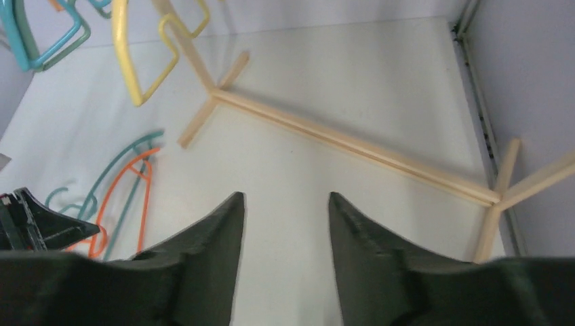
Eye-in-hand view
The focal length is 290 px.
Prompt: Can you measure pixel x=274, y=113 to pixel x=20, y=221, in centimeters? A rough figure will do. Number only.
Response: 43

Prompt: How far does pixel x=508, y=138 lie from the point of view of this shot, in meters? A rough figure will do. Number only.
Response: 0.54

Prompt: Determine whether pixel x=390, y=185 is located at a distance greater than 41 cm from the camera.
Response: yes

